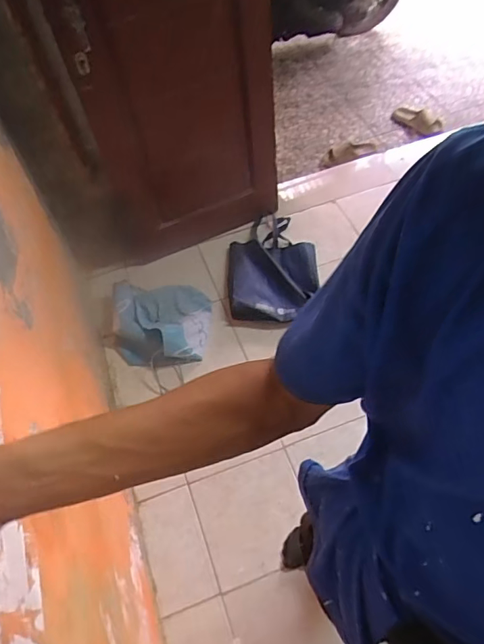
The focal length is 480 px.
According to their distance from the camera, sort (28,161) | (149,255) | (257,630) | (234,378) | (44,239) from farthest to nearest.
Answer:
(149,255) → (44,239) → (28,161) → (257,630) → (234,378)

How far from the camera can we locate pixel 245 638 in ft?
3.827

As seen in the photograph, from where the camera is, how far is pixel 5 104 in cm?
125.4

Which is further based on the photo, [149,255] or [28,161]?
[149,255]

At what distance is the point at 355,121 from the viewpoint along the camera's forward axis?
2.468m

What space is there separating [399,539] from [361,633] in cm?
12.3

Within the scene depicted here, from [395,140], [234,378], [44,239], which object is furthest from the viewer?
[395,140]

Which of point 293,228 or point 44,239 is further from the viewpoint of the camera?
point 293,228

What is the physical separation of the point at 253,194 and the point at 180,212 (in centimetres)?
31.2

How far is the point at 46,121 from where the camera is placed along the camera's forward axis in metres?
1.336

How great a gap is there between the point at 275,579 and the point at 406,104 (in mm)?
2338

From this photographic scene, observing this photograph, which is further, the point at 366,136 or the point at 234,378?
the point at 366,136

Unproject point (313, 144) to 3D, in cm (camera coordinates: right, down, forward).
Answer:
(34.9, -87.3, 237.2)

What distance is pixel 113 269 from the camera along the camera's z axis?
6.040ft

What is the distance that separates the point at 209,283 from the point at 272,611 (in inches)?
41.74

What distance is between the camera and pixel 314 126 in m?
2.430

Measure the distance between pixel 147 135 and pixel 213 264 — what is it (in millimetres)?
536

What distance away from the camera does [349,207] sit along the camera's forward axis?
2.020 m

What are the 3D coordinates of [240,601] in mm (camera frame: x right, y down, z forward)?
(-4, 696, 1205)

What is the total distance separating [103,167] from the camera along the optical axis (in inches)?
60.12

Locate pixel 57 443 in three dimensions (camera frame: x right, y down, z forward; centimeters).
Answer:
(-13.3, 8.8, 35.0)

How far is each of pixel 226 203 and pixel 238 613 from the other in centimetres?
133.8

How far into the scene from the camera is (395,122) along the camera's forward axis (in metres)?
2.431
